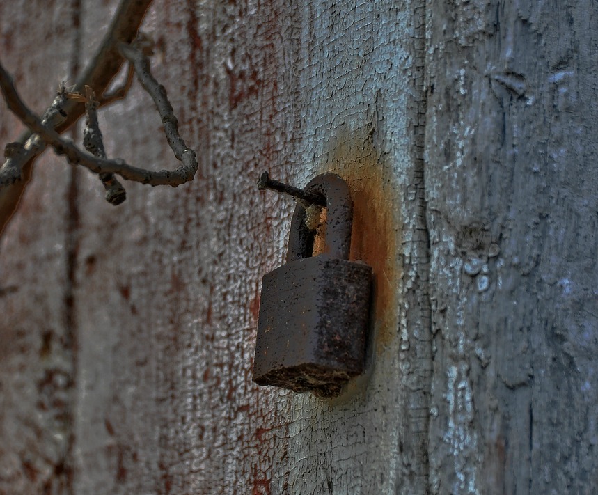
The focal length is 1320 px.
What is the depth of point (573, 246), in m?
0.431
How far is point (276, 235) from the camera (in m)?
0.509
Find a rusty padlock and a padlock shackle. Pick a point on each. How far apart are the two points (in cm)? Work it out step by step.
Rusty padlock: pixel (314, 303), depth ~ 42.6 cm
Padlock shackle: pixel (333, 220), depth ~ 45.0 cm
Offset across the image ~ 2.8 cm
Depth offset = 45.0 - 42.6 = 2.4 cm
Distance = sqrt(offset across the image**2 + depth offset**2) = sqrt(2.8**2 + 2.4**2) = 3.7 cm
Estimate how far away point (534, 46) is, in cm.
44.3
